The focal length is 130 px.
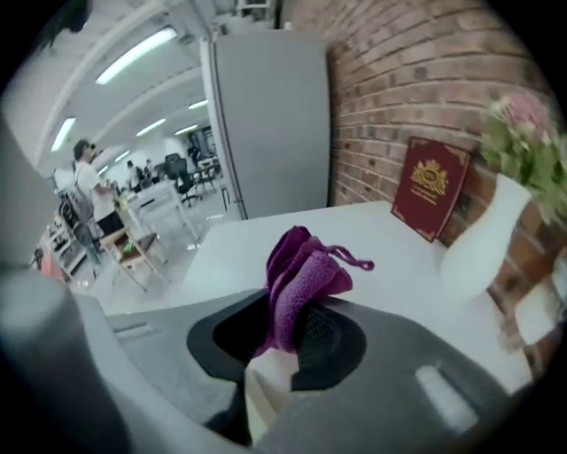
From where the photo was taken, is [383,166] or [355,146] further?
[355,146]

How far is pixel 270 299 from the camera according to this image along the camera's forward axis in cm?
9.4

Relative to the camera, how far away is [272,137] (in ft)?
1.865

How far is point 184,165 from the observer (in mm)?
2245

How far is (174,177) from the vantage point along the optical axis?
7.475 ft

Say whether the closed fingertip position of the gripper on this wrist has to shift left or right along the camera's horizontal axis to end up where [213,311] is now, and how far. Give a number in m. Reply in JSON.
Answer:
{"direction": "left", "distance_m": 0.029}

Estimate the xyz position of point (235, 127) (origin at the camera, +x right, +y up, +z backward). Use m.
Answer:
(-0.195, 0.432, -0.519)

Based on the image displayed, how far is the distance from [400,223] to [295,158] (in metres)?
0.530

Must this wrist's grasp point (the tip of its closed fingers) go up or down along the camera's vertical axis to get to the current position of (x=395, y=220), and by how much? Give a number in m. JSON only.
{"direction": "up", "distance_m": 0.059}

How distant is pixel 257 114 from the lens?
1.647ft

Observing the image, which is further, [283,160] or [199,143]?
[199,143]

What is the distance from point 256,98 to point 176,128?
4.797 meters

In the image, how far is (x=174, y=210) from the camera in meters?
2.613

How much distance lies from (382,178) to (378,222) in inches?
8.14

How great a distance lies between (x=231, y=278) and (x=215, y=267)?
55mm

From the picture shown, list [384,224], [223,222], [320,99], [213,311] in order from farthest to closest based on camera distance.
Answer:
1. [223,222]
2. [320,99]
3. [384,224]
4. [213,311]

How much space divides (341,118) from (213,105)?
1.994 feet

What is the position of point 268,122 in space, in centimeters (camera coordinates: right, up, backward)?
(-4.3, 45.3, -52.8)

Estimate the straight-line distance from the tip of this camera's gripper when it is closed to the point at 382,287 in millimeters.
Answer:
200

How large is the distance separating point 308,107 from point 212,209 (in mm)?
2358

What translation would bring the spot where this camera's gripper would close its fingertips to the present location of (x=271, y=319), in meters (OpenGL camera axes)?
(0.002, -0.023, 0.016)

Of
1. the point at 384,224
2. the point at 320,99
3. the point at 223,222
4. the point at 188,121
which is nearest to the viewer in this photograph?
the point at 384,224

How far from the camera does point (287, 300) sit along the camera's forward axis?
0.276 ft

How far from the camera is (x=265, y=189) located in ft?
2.309

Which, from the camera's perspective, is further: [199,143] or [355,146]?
[199,143]

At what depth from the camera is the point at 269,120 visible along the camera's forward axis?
1.714 feet

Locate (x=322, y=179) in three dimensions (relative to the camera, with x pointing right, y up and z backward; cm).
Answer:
(24.4, 23.9, -70.9)
